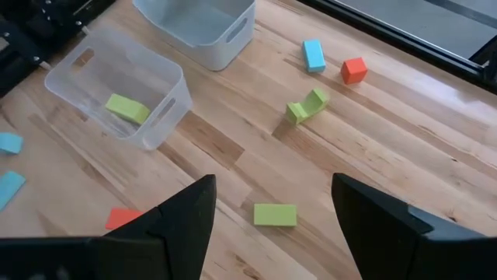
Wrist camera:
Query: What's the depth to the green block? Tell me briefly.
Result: The estimated depth of the green block from the camera is 0.362 m.
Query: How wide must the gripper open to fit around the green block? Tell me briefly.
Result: The width of the green block is 0.030 m.
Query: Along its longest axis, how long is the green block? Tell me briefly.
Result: The length of the green block is about 0.062 m.
